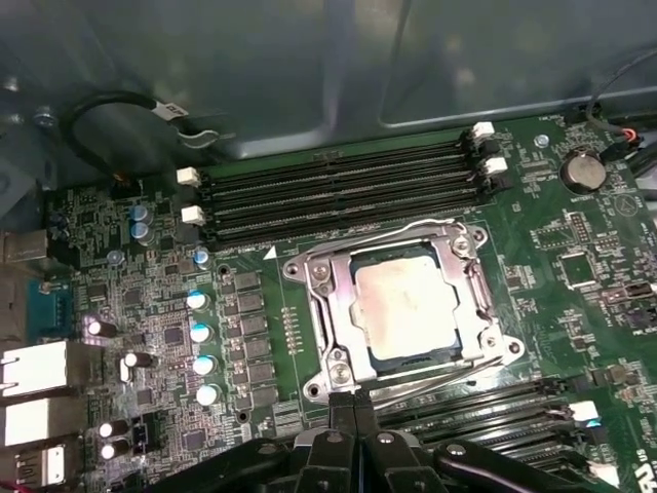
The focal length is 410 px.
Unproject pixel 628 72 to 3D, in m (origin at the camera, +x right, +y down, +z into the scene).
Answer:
(0.156, -0.092, 0.208)

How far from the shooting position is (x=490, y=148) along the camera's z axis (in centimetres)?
20.0

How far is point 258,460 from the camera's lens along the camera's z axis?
0.322ft

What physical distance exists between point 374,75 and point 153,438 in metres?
0.178

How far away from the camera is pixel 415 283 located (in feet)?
0.614

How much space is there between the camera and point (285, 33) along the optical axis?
0.144m

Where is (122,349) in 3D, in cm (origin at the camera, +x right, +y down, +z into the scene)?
(-9.1, 4.4, 18.1)

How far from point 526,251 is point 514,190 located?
33mm

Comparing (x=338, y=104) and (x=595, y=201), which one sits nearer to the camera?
(x=338, y=104)

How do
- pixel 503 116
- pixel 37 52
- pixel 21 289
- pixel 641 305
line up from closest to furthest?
pixel 37 52, pixel 21 289, pixel 641 305, pixel 503 116

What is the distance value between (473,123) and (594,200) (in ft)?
0.247

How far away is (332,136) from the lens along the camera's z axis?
0.693 feet

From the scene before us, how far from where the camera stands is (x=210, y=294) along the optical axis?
0.623ft

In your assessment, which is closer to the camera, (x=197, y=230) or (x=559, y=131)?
(x=197, y=230)

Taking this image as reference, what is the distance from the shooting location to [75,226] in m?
0.197

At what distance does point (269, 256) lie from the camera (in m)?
0.196

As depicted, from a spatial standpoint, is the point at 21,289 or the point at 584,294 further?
the point at 584,294

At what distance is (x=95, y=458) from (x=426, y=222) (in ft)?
0.586

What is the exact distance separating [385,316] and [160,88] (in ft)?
0.435

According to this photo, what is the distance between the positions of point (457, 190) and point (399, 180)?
3.0cm

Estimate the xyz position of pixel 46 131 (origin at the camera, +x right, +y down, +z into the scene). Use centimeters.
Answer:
(-11.0, -4.7, 15.9)

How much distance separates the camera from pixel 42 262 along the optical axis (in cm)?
17.1

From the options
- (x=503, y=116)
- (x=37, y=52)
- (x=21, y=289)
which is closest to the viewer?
(x=37, y=52)
